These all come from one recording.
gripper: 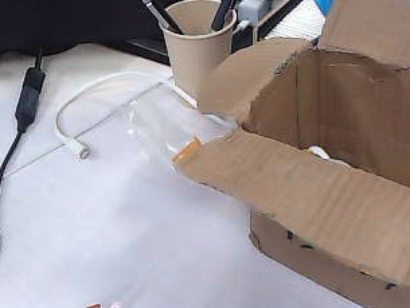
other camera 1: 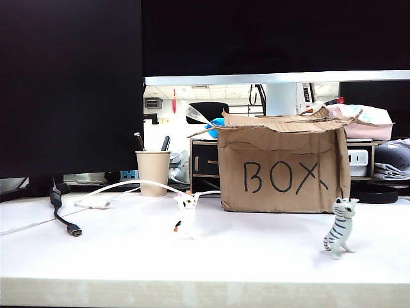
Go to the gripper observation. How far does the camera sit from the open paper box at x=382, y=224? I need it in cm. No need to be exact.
33

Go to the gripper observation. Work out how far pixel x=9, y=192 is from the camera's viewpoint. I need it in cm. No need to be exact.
56

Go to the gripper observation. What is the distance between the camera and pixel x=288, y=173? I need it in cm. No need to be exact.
37

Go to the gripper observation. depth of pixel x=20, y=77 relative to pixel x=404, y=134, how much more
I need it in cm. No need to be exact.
25

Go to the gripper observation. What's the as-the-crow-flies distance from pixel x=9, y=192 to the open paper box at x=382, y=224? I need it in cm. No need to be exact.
36

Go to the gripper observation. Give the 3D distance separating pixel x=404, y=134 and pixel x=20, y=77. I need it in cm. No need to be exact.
44

